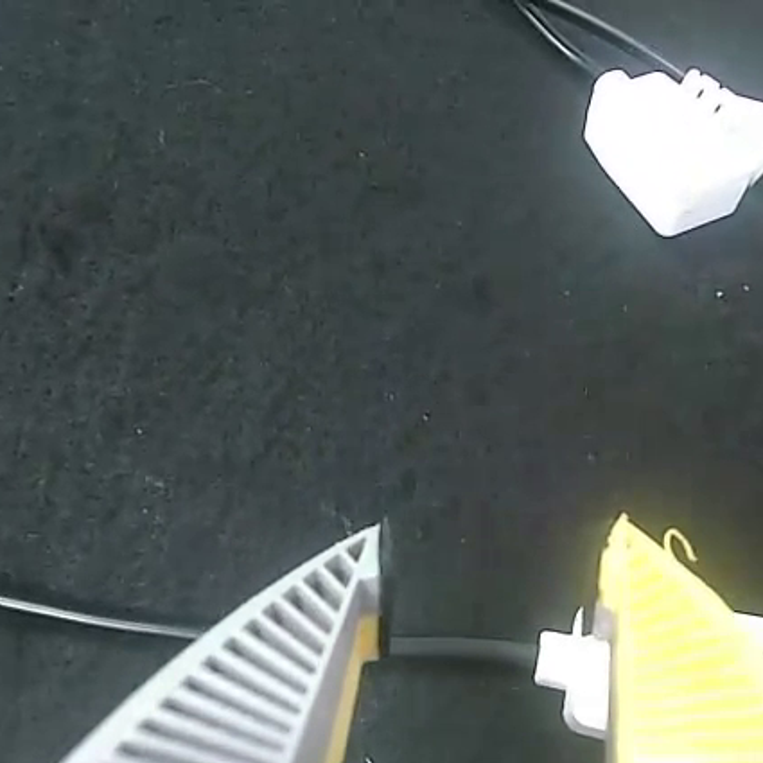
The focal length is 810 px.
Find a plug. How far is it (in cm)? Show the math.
Location: (683, 148)
Edges: (688, 72), (724, 216)
Size in the image = √((724 − 688)² + (216 − 72)²) = 148 px
True size ≈ 4.6 cm
Depth = focal length × true size ÷ size in the image = 810 × 4.6 ÷ 148 = 25.2 cm
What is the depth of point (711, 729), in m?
0.09
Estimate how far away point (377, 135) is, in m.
0.25
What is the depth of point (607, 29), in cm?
28.0
